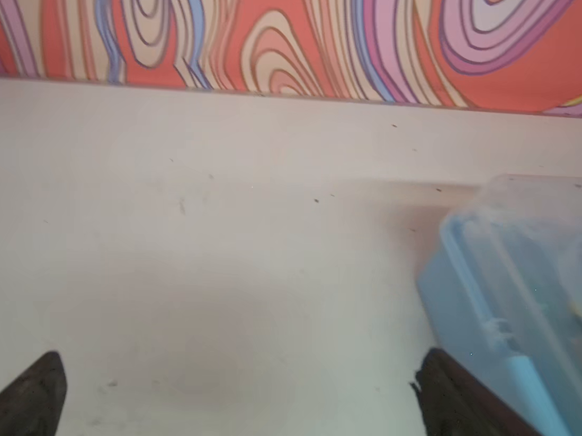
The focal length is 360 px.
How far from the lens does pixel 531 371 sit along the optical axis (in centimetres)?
23.1

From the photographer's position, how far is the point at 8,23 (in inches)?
16.79

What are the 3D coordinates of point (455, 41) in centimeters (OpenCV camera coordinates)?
(23.3, -24.1, 52.7)

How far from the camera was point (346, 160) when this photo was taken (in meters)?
0.45

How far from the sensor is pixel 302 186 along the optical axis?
1.354 ft

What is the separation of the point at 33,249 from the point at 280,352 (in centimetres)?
24.0

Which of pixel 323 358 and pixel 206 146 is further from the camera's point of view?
pixel 206 146

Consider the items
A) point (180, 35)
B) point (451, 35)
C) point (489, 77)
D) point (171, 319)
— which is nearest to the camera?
point (171, 319)

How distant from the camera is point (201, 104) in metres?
0.48

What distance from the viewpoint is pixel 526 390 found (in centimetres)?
22.6

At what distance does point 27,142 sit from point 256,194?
0.936ft

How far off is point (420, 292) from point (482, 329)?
9.6 centimetres

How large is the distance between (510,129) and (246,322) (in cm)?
47.1

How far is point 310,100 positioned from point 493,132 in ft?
0.85

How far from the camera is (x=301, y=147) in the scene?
454 mm

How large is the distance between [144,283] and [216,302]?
6.7cm

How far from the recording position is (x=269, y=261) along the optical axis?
346 mm

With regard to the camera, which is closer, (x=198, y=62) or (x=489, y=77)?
(x=198, y=62)

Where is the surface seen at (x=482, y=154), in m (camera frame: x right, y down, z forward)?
(0.247, -0.082, 0.503)

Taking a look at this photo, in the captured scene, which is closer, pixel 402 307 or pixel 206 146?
pixel 402 307

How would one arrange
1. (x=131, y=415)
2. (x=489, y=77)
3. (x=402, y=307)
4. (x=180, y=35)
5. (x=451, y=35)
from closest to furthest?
1. (x=131, y=415)
2. (x=402, y=307)
3. (x=180, y=35)
4. (x=451, y=35)
5. (x=489, y=77)

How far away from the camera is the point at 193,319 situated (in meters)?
0.30

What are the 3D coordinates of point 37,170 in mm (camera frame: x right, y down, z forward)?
(-285, -49, 360)
